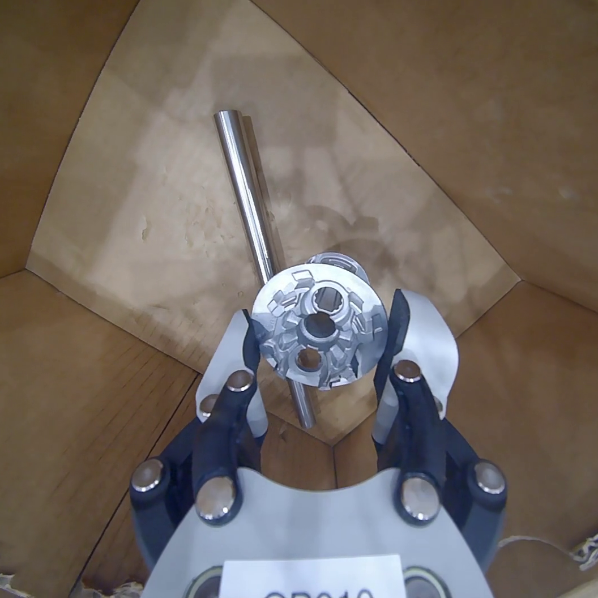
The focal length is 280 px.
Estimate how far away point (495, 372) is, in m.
0.169
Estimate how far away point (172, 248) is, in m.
0.174
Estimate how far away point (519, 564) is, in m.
0.106
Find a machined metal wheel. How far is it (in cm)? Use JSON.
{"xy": [316, 331], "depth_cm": 10.3}
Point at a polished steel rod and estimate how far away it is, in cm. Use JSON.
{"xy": [247, 180], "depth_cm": 15.1}
